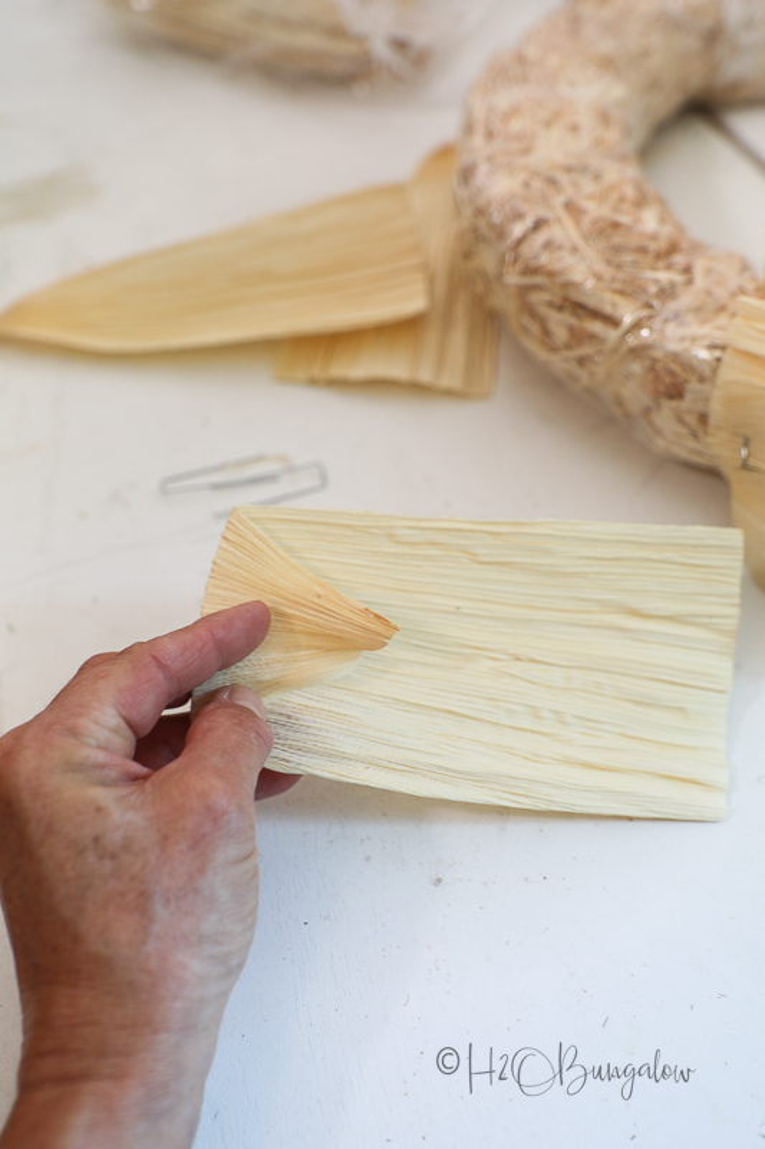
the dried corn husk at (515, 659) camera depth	0.314 m
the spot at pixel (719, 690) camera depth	0.314 m
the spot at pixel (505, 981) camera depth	0.281 m
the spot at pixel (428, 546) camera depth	0.316 m
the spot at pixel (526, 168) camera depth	0.370 m
